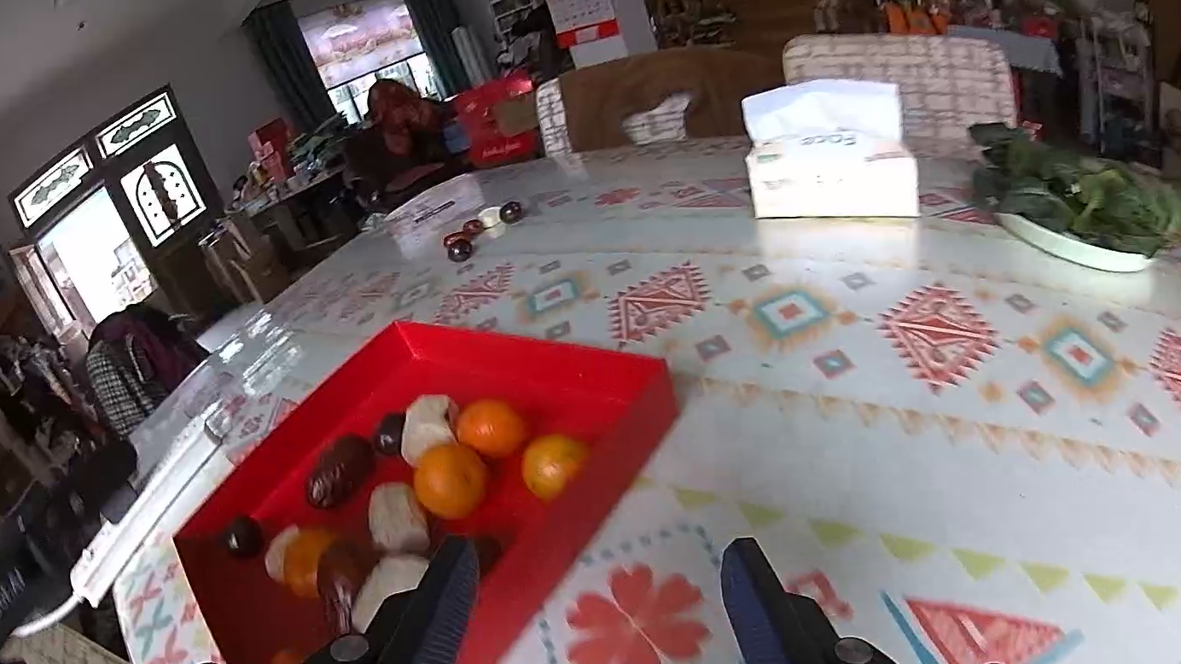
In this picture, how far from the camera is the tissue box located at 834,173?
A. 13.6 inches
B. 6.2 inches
A
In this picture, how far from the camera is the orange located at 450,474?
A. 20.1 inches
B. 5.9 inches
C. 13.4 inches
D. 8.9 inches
D
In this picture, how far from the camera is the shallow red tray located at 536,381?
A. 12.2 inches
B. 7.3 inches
A
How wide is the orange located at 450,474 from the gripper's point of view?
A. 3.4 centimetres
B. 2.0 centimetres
A
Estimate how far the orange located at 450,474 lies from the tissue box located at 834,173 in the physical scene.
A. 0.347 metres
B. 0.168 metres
A
